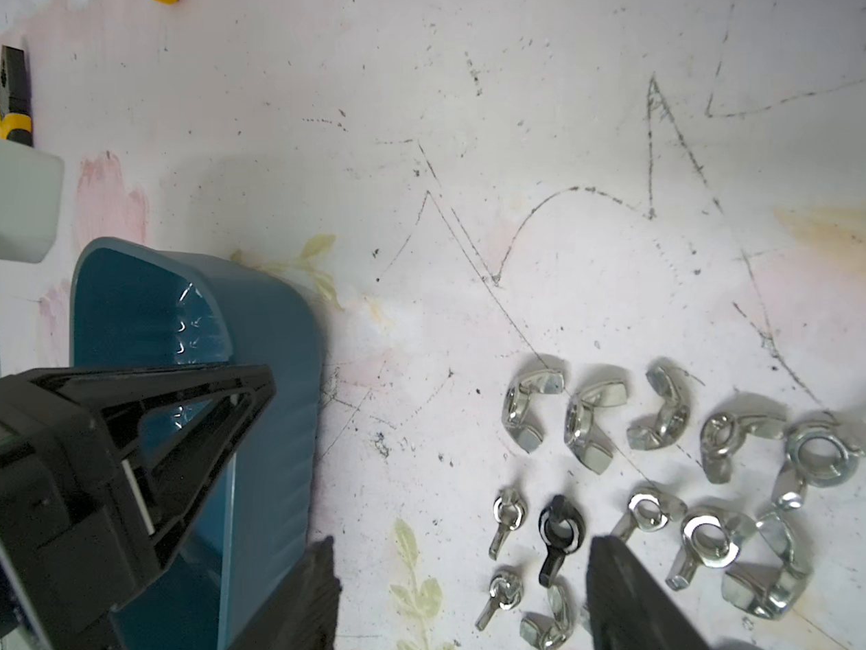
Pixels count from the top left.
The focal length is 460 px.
**Are you pointing at the loose nuts at (639, 517) closely enough that the miss is under 1.6 inches?
A. No
B. Yes**
A.

**What forward advance puts the fingertips level with the loose nuts at (639, 517)?
A. 1.3 inches
B. 2.8 inches**
B.

